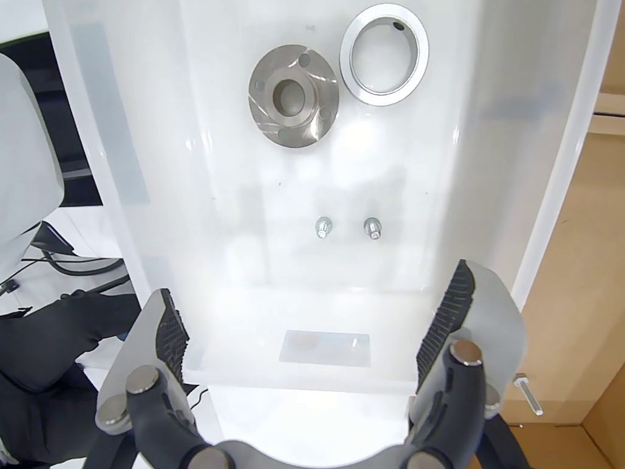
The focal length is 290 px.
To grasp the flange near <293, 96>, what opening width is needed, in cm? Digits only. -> 5.4
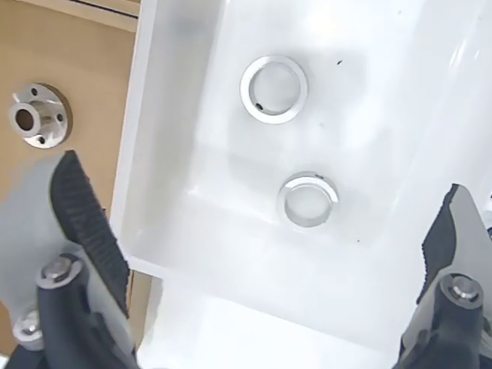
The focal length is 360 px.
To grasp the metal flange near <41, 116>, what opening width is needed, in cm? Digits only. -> 5.7
